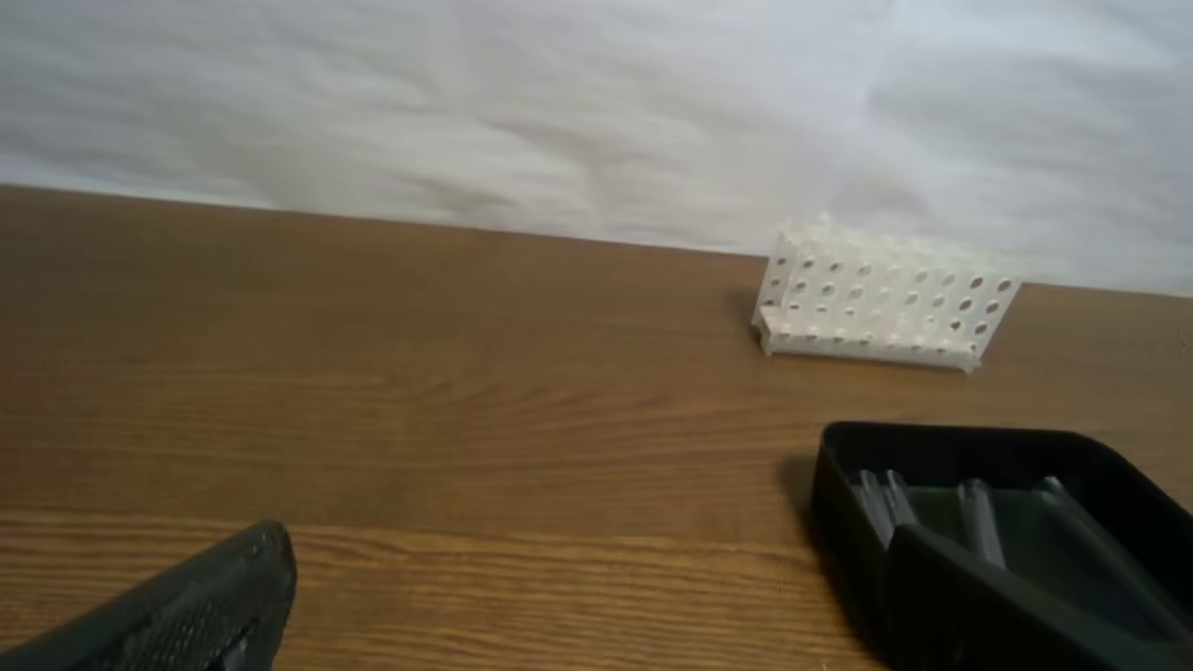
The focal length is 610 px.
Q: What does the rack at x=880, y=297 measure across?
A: 0.098 m
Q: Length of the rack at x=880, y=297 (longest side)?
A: 0.191 m
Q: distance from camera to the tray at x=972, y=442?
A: 0.347 m
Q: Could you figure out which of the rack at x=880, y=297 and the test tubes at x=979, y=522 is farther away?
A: The rack
